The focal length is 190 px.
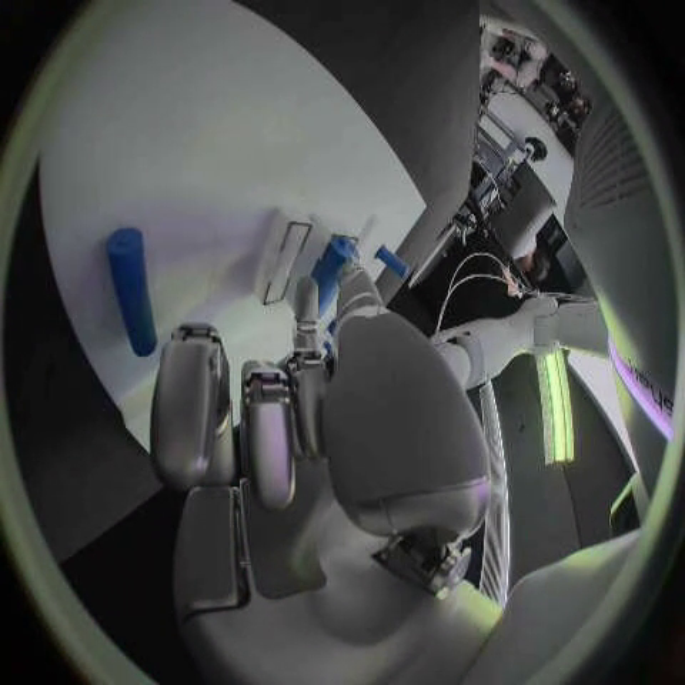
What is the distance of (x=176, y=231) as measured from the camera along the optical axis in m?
0.062

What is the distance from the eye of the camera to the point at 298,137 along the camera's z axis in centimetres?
7.5

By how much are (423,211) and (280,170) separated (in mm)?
298

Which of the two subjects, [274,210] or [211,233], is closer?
[211,233]

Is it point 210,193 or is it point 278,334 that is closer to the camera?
point 210,193

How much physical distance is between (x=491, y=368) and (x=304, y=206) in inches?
16.49

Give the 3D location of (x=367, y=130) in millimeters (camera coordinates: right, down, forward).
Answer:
(20, -114, 99)

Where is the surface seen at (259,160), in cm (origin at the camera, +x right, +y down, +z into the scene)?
(-3.7, -6.9, 7.1)

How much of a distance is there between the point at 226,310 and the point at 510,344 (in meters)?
0.506

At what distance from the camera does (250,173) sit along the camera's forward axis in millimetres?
72

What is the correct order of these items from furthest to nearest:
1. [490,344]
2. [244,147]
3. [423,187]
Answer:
1. [490,344]
2. [423,187]
3. [244,147]

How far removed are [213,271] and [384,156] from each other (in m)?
0.146

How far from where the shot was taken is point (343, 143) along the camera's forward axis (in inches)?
3.75

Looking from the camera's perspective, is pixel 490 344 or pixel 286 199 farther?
pixel 490 344

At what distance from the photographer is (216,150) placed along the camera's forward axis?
0.053 meters

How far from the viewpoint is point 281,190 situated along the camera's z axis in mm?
93

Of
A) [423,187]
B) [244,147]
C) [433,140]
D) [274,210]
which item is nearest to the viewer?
[244,147]

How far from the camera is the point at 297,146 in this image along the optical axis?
0.259 feet

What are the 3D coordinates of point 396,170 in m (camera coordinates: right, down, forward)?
(0.056, -0.133, 0.153)

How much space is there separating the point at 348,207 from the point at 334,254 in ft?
0.157

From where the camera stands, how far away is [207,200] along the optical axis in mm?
65

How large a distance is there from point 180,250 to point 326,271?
0.316 feet

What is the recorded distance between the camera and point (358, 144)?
0.340 feet
